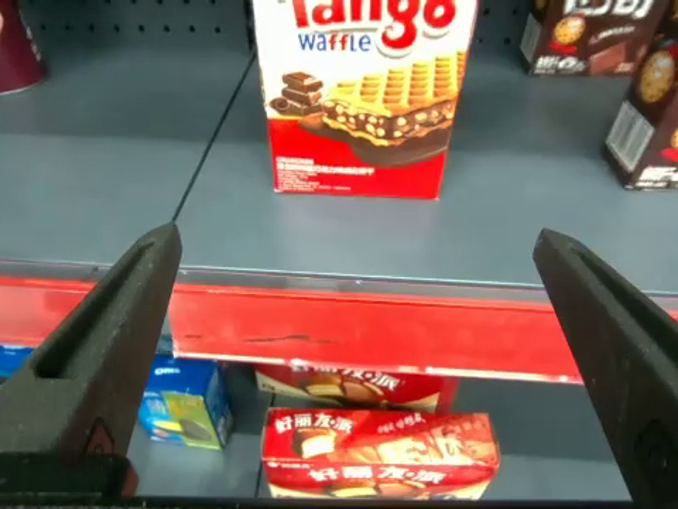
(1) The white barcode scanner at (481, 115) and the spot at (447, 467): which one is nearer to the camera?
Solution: White barcode scanner not found
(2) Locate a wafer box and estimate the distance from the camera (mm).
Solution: (359, 99), 228mm
